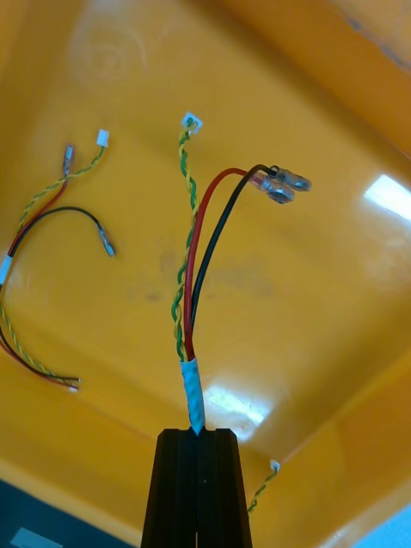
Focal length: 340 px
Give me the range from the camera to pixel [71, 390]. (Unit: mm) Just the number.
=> 256
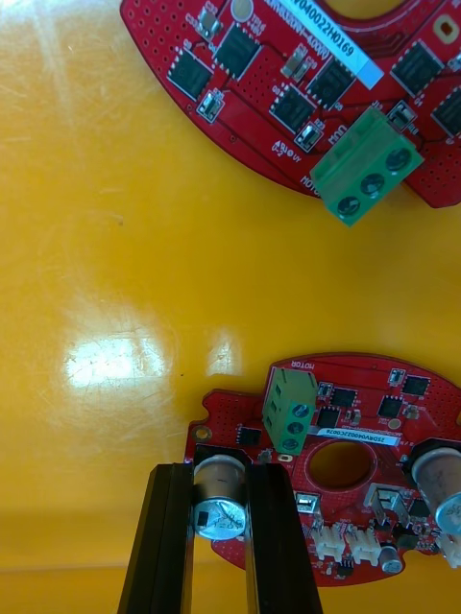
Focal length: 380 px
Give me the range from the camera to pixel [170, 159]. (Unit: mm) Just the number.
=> 76
